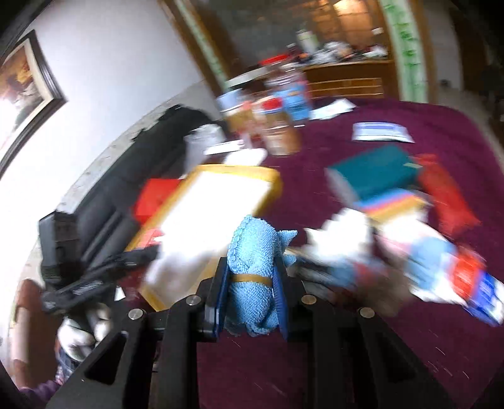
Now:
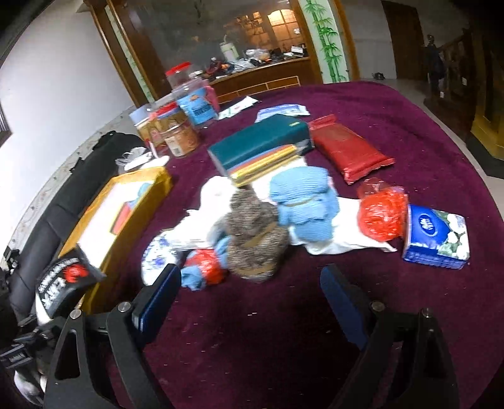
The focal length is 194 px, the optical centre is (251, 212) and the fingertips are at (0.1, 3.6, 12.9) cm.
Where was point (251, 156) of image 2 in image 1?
[380, 193]
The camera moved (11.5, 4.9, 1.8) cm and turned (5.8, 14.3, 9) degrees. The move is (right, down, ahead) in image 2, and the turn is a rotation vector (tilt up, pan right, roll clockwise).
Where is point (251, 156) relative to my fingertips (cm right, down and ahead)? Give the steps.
Same point in image 1: (380, 193)
Lens distortion: too large to triangulate
Depth ≈ 25.0 cm
Right of the camera = (x - centre x) × depth / focal length = (251 - 251) × 25.0 / 194 = 0.0 cm
Down from the camera = (y - centre y) × depth / focal length = (156 - 212) × 25.0 / 194 = -7.2 cm
From the fingertips = (right, down, depth) - fingertips = (0.0, -7.2, 25.0) - (0.1, 3.6, 12.9) = (-0.1, -10.8, 12.1) cm
Between the fingers? no
